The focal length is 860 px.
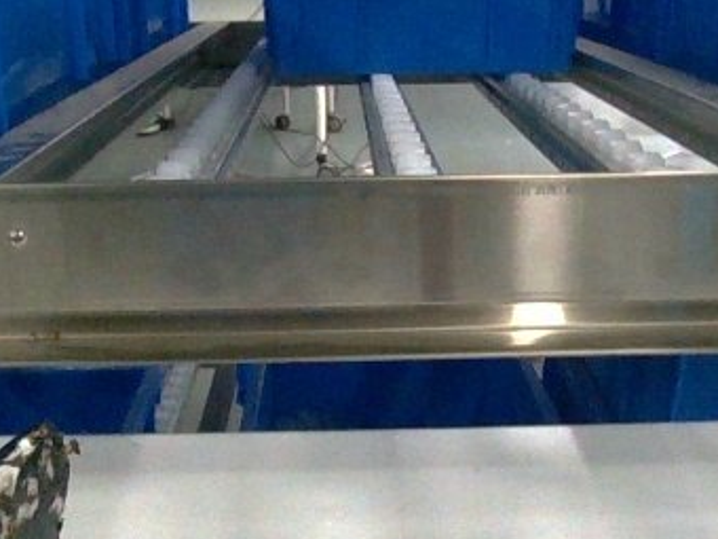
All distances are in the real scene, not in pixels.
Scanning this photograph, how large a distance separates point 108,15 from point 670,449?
0.613m

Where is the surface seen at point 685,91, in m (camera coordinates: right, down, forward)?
(0.256, -0.140, 0.672)

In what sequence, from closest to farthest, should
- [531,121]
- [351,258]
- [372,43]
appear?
1. [351,258]
2. [531,121]
3. [372,43]

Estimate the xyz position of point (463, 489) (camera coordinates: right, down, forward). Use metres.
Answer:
(0.059, 0.124, 0.486)

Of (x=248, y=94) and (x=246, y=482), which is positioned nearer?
(x=246, y=482)

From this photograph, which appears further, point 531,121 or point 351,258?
point 531,121

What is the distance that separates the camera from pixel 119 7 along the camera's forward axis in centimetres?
86.1

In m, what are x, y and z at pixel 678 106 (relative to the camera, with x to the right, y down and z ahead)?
(0.249, -0.127, 0.667)

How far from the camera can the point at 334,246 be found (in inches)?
16.79

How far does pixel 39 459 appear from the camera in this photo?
0.291 feet

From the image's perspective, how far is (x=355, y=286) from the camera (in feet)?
1.429

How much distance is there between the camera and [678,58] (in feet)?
2.752

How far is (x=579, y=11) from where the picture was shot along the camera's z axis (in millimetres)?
901

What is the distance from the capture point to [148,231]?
0.421m

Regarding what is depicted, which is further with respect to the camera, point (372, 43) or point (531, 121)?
point (372, 43)

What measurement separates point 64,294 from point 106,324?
2.6 cm

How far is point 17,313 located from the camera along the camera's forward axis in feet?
1.428

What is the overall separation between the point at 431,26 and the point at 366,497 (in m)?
0.574

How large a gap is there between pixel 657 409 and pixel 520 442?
415 millimetres

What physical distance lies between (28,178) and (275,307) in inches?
6.43

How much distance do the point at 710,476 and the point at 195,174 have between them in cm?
36.3

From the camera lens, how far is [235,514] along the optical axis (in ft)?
1.545

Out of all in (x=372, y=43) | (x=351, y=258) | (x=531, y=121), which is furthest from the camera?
(x=372, y=43)
